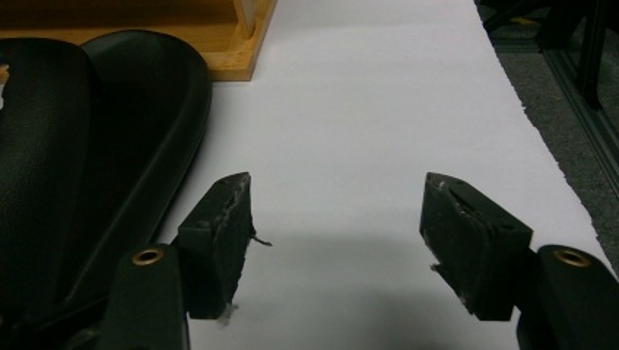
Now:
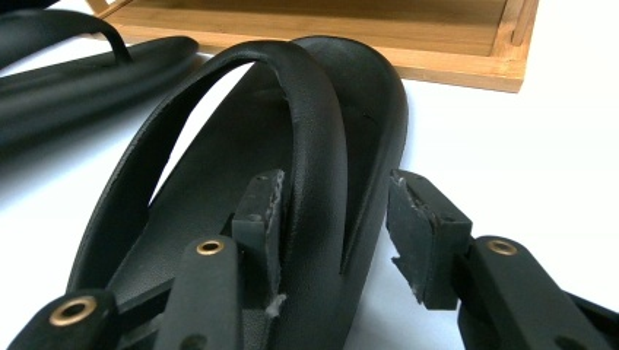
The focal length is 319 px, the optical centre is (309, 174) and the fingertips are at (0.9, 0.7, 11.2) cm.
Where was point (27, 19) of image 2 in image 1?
out of view
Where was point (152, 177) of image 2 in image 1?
out of view
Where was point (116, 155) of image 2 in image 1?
out of view
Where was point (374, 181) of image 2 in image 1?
[59, 205]
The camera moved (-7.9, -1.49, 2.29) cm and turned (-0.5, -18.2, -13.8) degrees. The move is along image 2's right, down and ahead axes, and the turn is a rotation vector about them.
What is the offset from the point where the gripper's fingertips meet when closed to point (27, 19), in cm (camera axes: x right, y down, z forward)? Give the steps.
Same point in image 1: out of view, so can't triangulate
Estimated depth ≈ 18.5 cm
Right of the camera ≈ -16.5 cm
Down from the camera ≈ -9.1 cm
From the fingertips = (right, down, depth) − fingertips = (-16.5, -9.1, 18.5) − (0.9, 0.7, 11.2) = (-17.4, -9.8, 7.3) cm
Would closing now pinch that exact spot? no
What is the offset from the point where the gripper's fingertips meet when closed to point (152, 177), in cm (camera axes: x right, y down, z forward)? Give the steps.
Same point in image 1: out of view, so can't triangulate
Estimated depth ≈ 15.9 cm
Right of the camera = (x − centre x) × depth ÷ focal length = (152 − 309) × 15.9 ÷ 319 = -7.8 cm
Down from the camera = (y − centre y) × depth ÷ focal length = (177 − 174) × 15.9 ÷ 319 = 0.1 cm
From the fingertips = (right, down, depth) − fingertips = (-7.8, 0.1, 15.9) − (0.9, 0.7, 11.2) = (-8.7, -0.6, 4.7) cm
Would closing now pinch that exact spot? no
